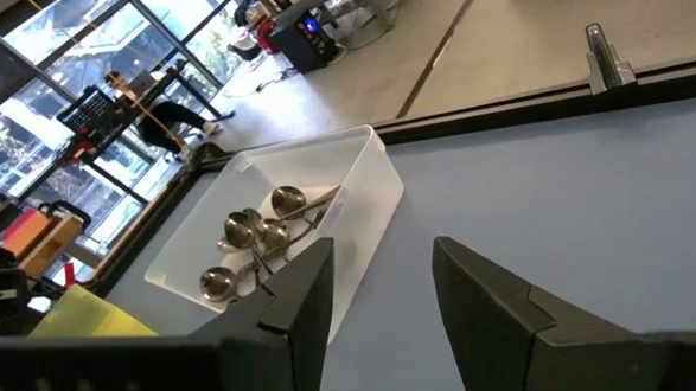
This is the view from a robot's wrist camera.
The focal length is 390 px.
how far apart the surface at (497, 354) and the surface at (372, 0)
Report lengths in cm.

About 378.0 centimeters.

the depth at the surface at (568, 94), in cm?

About 28.3 centimeters.

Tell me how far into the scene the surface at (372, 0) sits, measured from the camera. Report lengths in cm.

About 341.0 centimeters.

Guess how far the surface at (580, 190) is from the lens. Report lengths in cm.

About 24.4 centimeters.

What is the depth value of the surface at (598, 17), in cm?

About 173.8 centimeters.

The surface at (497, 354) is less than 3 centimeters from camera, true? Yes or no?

No.

